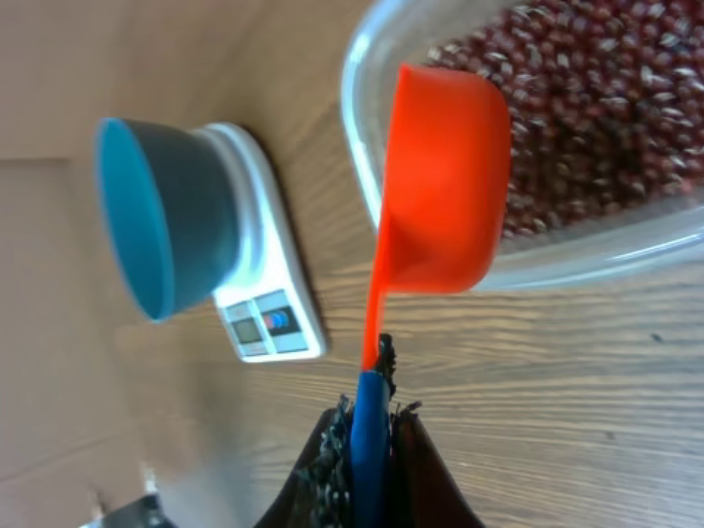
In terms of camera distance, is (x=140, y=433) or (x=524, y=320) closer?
(x=524, y=320)

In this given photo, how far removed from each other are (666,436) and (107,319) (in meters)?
1.107

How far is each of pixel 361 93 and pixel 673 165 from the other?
0.396 feet

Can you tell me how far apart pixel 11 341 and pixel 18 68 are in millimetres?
555

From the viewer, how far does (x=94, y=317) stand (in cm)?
107.6

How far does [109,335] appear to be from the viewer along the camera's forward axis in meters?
1.093

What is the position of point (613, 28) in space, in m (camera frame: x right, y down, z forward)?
(0.090, -0.081, 0.156)

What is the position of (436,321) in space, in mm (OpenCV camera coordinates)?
(53, 36, 296)

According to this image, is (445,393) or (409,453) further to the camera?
(445,393)

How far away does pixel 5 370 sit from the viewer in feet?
3.171

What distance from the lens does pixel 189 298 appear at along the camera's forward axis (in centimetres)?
37.8

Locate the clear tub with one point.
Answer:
(625, 241)

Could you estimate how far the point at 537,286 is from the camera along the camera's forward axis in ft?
0.517

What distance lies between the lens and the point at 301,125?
1.196 feet

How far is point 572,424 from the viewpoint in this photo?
0.769 ft

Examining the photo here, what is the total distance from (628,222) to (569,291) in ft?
0.201

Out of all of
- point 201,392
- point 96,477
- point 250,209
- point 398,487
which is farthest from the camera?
point 96,477

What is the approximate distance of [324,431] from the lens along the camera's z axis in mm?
78

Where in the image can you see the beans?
(641, 101)
